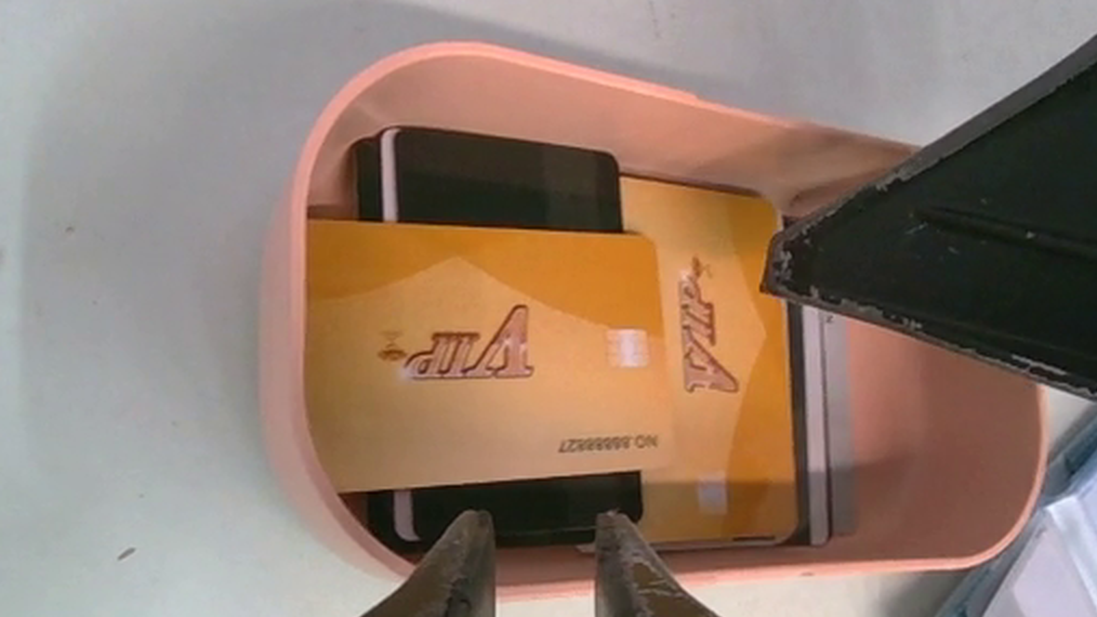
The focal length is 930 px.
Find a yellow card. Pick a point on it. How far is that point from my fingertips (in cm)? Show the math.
Where the fingertips would meet: pixel (542, 534), depth ≈ 14.9 cm
Yellow card: pixel (487, 334), depth ≈ 19.6 cm
Ahead = object depth − fingertip depth = 19.6 − 14.9 = 4.7 cm
Right of the fingertips ≈ -1.2 cm
Down from the fingertips ≈ -3.6 cm
Distance = √(ahead² + right² + down²) = √(4.7² + (-1.2)² + (-3.6)²) = 6.0 cm
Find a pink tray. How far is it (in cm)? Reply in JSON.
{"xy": [946, 414], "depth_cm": 24.3}
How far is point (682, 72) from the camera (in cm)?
24.8
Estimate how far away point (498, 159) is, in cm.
20.1
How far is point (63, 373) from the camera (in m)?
0.17
